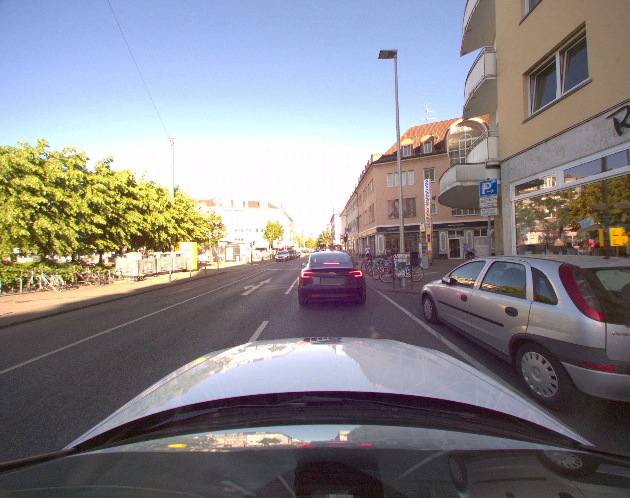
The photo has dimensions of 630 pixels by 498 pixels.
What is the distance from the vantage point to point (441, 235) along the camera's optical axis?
2487cm

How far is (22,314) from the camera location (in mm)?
6695

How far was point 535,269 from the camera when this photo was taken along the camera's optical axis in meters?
2.49

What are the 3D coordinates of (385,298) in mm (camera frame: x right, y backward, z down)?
(1980, -7027, 1491)

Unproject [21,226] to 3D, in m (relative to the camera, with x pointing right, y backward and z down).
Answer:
(-12.19, -9.63, -0.87)

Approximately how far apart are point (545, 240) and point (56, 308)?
49.3 ft

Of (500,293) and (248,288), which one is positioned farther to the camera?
(248,288)

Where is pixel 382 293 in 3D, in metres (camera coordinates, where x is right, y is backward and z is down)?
(2.10, -7.81, 1.49)

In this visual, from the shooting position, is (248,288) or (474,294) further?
(248,288)

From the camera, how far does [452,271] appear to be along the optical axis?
160 inches

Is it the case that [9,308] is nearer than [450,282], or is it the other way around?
[450,282]

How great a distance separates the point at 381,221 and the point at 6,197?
26.5m

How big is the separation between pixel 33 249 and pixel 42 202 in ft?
6.96

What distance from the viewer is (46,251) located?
11.2 m

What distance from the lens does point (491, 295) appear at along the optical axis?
2964 mm

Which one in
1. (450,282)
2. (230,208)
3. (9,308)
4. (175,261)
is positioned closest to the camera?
(450,282)

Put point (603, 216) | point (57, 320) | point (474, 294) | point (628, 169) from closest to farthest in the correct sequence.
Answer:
point (474, 294) < point (628, 169) < point (57, 320) < point (603, 216)

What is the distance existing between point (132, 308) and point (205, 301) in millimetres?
2055

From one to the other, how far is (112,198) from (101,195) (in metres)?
0.90

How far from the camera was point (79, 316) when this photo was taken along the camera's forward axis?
6322 millimetres

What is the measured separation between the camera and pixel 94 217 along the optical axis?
39.0ft

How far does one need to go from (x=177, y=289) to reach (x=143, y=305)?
324cm

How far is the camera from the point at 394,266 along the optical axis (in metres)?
8.55
